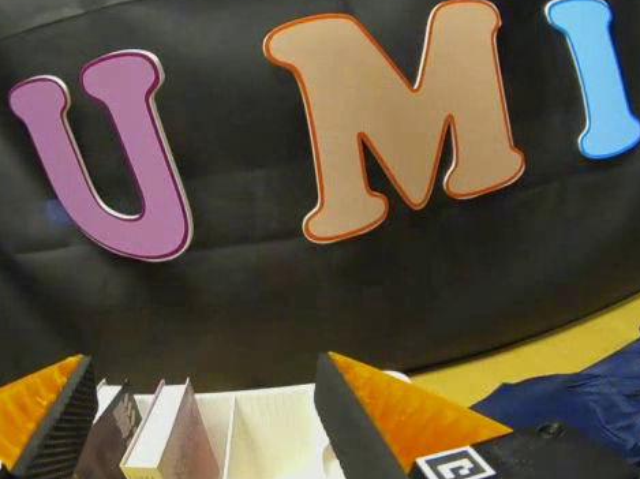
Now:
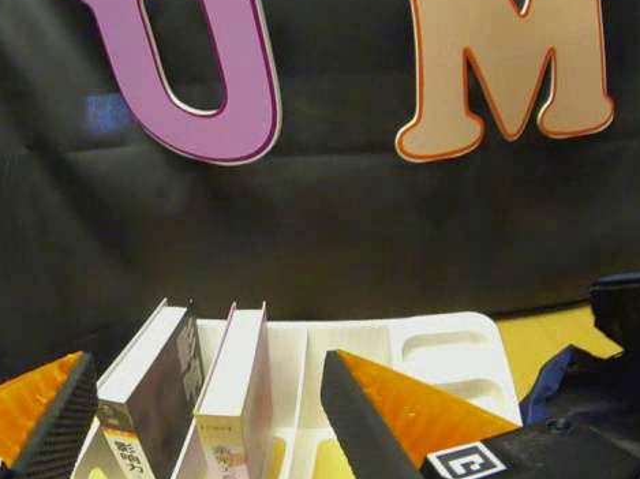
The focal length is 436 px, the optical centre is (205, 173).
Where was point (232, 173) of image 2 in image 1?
[162, 266]
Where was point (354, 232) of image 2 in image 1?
[279, 308]
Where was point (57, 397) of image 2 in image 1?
on the gripper
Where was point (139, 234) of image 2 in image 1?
[88, 323]
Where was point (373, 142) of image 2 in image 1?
[285, 228]
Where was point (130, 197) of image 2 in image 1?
[75, 291]
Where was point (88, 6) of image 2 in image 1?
[21, 120]
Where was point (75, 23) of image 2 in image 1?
[12, 136]
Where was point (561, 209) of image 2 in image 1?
[482, 260]
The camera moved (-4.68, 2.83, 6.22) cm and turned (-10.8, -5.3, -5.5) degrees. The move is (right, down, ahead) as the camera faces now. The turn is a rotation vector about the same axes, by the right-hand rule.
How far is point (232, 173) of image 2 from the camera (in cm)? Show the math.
Match in image 1: (162, 266)
Lens distortion: too large to triangulate
Estimated depth ≈ 55.5 cm
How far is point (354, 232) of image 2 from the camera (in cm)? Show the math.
Match in image 1: (279, 308)
Lens distortion: too large to triangulate
Estimated depth ≈ 51.2 cm
